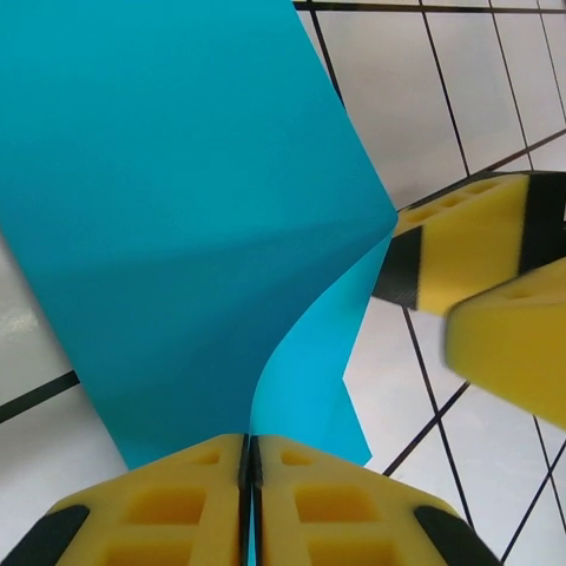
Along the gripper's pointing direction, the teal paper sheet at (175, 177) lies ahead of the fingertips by 2 in.
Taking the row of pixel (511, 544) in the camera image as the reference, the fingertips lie above it.
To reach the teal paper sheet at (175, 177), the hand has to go left.
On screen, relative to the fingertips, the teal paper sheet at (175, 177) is higher.
